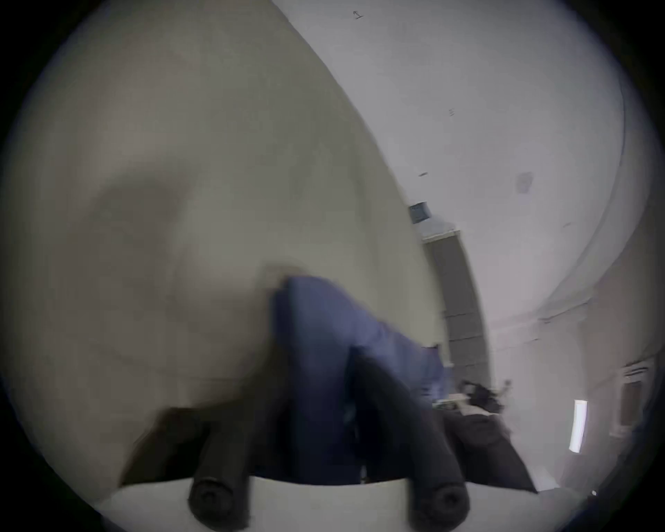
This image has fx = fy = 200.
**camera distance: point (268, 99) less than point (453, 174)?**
Yep.

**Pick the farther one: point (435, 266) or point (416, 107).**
Point (435, 266).

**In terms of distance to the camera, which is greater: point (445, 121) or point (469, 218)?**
Point (469, 218).

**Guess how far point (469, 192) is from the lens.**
1089 millimeters.

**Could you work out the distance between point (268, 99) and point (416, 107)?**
976 millimeters.

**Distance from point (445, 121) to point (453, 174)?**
367 millimeters.

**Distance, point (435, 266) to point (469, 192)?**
598 millimeters.

